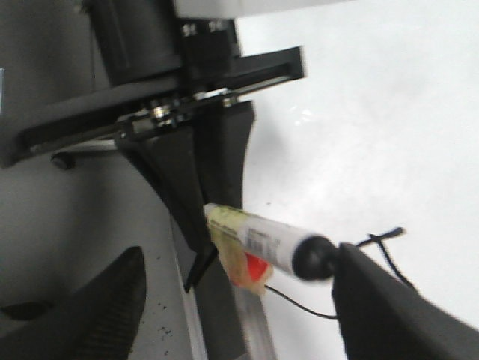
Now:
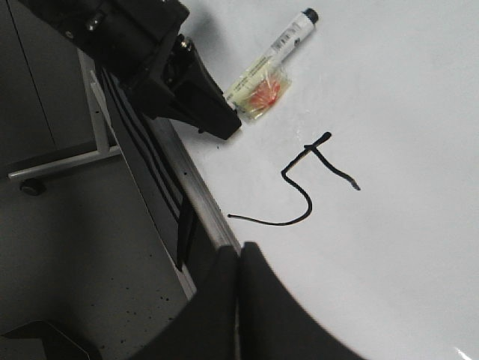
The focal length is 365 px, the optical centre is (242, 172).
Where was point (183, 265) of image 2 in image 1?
[191, 288]
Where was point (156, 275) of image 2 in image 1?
[158, 278]
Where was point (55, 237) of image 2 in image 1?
[71, 215]
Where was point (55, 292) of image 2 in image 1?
[58, 270]
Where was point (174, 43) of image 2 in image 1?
moved
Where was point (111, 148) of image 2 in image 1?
hidden
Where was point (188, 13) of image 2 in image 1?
moved
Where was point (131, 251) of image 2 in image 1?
[140, 247]
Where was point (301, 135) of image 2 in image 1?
[367, 223]
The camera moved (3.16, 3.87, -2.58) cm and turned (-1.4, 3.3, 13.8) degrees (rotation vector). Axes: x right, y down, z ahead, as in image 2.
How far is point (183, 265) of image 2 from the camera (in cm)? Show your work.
Match in image 1: (191, 288)
Lens distortion: small
Corrected for the turn = (191, 288) rotated by (1.4, -3.3, -13.8) degrees = (198, 290)
Parallax in y = 290 - 265 = 25 px
Pixels from centre = 290 - 172 = 118 px
Depth = (focal length * move down - pixels from centre * move ahead) / parallax = (365 * 3.87 - 118 * (-2.58)) / 25 = (1412.55 - (-304.44)) / 25 = 1716.99 / 25 = 68.7 cm
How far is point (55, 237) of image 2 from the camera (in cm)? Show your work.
Match in image 1: (71, 215)
Lens distortion: small
Corrected for the turn = (71, 215) rotated by (1.4, -3.3, -13.8) degrees = (60, 250)
Parallax in y = 250 - 237 = 13 px
Pixels from centre = 250 - 172 = 78 px
Depth = (focal length * move down - pixels from centre * move ahead) / parallax = (365 * 3.87 - 78 * (-2.58)) / 13 = (1412.55 - (-201.24)) / 13 = 1613.79 / 13 = 124.1 cm
